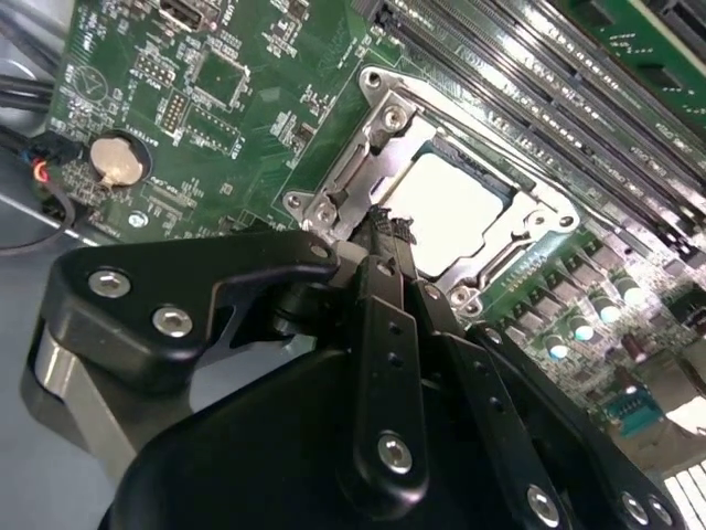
### What's the camera's distance to the point at (x=270, y=82), in centimetres?
15.3 cm

### Measure how far the point at (x=60, y=293) and the seated cpu @ (x=452, y=204) are from each other. [centimetres]
13.2 cm

### I'd like to know the distance between the point at (x=270, y=82) and the point at (x=76, y=406). [centimetres]
12.1 cm

### Distance of the point at (x=298, y=126) relative to the point at (x=95, y=78), in centimetres?
7.5 cm

### Find the distance between the seated cpu @ (x=452, y=204) and the camera. [centimetres]
16.5 cm

